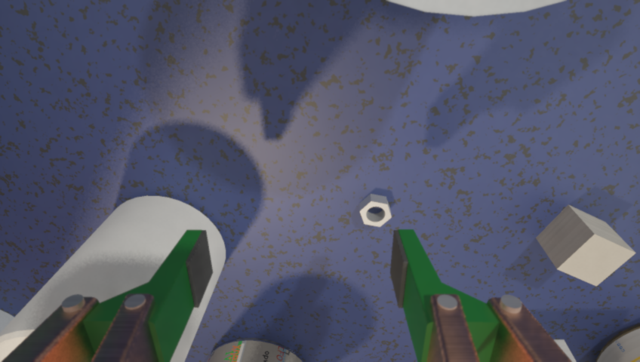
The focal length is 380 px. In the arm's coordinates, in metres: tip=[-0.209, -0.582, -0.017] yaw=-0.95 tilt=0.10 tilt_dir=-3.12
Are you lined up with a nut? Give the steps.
Nut: at (375, 217)
Going straight down, the gripper lands at: (312, 176)
Offset right in the image ≈ 0.029 m
Offset up in the image ≈ -0.020 m
Image right, in the arm's axes = (cos(yaw), sin(yaw)) = (cos(-0.95), sin(-0.95)) = (0.582, -0.813)
Image up, in the arm's axes = (-sin(yaw), cos(yaw)) = (0.813, 0.582)
Move = offset right × image right + offset up × image up = 0.029 × (0.582, -0.813) + (-0.020) × (0.813, 0.582) = (0.001, -0.035) m
Goal = tip + move = (-0.209, -0.582) + (0.001, -0.035) = (-0.208, -0.617) m
Length of the move = √(0.001² + (-0.035)²) = 0.035 m
Lined up (within 0.02 m)? 0.035 ≥ 0.02, so no
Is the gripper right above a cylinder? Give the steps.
Cylinder: at (122, 264)
Going straight down, the gripper lands at: (312, 176)
Offset right in the image ≈ -0.068 m
Offset up in the image ≈ -0.013 m
Image right, in the arm's axes = (cos(yaw), sin(yaw)) = (cos(-0.95), sin(-0.95)) = (0.582, -0.813)
Image up, in the arm's axes = (-sin(yaw), cos(yaw)) = (0.813, 0.582)
Move = offset right × image right + offset up × image up = -0.068 × (0.582, -0.813) + (-0.013) × (0.813, 0.582) = (-0.050, 0.048) m
Goal = tip + move = (-0.209, -0.582) + (-0.050, 0.048) = (-0.259, -0.534) m
Length of the move = √((-0.050)² + 0.048²) = 0.069 m
Lined up (within 0.02 m)? 0.069 ≥ 0.02, so no
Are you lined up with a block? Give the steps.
Block: at (583, 246)
Going straight down, the gripper lands at: (312, 176)
Offset right in the image ≈ 0.114 m
Offset up in the image ≈ -0.018 m
Image right, in the arm's axes = (cos(yaw), sin(yaw)) = (cos(-0.95), sin(-0.95)) = (0.582, -0.813)
Image up, in the arm's axes = (-sin(yaw), cos(yaw)) = (0.813, 0.582)
Move = offset right × image right + offset up × image up = 0.114 × (0.582, -0.813) + (-0.018) × (0.813, 0.582) = (0.052, -0.103) m
Goal = tip + move = (-0.209, -0.582) + (0.052, -0.103) = (-0.157, -0.685) m
Length of the move = √(0.052² + (-0.103)²) = 0.115 m
Lined up (within 0.02 m)? 0.115 ≥ 0.02, so no
